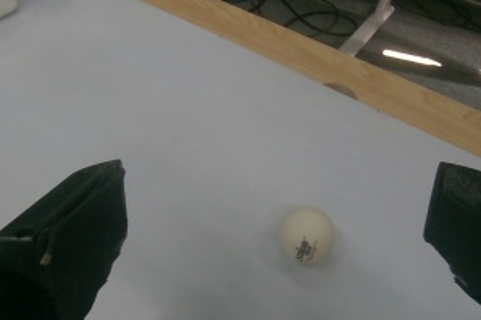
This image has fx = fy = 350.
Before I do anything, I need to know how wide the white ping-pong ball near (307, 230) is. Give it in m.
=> about 0.037m
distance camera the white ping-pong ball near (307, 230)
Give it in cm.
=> about 23.5cm
